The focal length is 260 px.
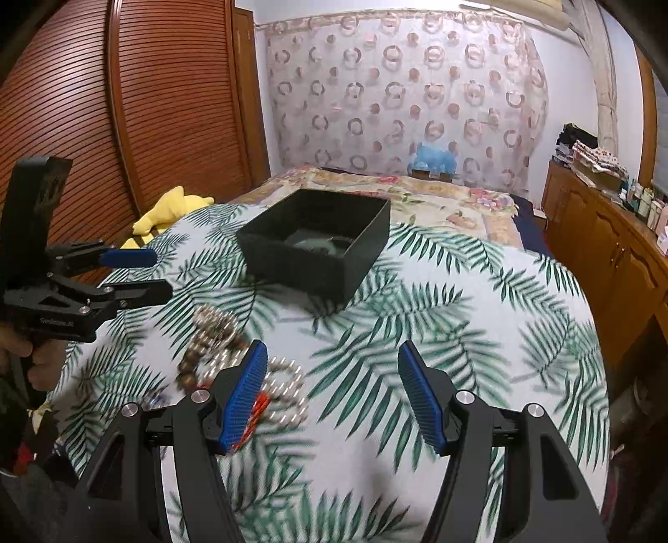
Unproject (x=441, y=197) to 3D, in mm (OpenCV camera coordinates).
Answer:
(543, -420, 1152)

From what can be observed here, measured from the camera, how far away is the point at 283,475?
0.129m

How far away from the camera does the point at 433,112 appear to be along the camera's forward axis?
156.3cm

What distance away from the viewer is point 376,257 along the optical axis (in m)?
0.287

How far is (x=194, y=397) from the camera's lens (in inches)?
2.73

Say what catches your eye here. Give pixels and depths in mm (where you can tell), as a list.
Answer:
- yellow plush toy [167,209]: 648 mm
- pale green bangle [313,244]

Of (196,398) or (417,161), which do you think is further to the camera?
(417,161)

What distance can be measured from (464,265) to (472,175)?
191.0cm

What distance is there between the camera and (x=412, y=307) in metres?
0.231

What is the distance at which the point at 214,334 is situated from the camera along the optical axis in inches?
8.18

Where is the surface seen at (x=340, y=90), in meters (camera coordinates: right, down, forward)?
(0.060, -1.556, 1.679)

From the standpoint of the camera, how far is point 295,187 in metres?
1.311

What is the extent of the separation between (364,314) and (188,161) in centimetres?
116.0

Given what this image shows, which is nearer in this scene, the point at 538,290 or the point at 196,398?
the point at 196,398

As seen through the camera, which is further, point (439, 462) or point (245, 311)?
point (245, 311)

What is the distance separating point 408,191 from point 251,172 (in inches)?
35.85

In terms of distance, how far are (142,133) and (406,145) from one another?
1830 mm

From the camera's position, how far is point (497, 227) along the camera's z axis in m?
0.914
